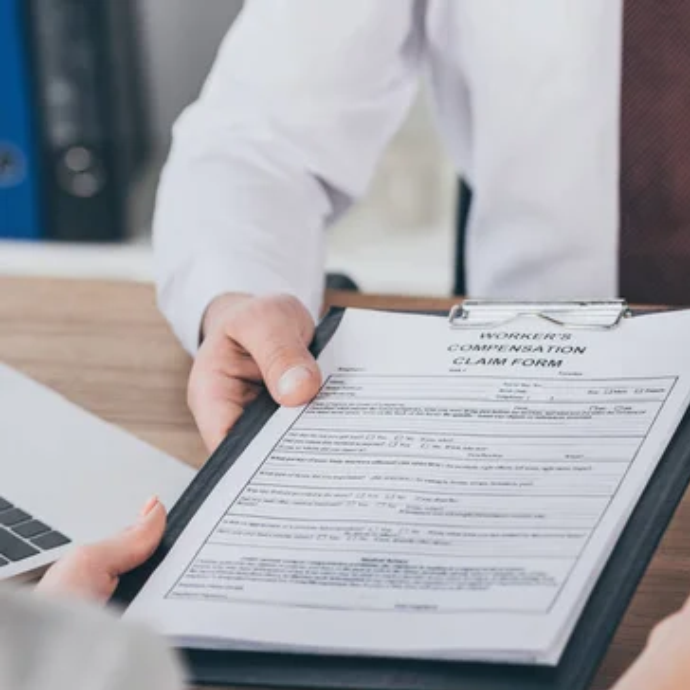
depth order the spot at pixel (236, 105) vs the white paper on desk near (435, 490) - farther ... the spot at pixel (236, 105)
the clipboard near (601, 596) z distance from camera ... 0.98 meters
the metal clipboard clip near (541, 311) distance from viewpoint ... 1.21 meters
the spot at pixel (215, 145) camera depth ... 1.56 meters
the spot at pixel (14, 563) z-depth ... 1.13 meters
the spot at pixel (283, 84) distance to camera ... 1.59 meters
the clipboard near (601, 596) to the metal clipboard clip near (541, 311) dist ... 0.26 meters
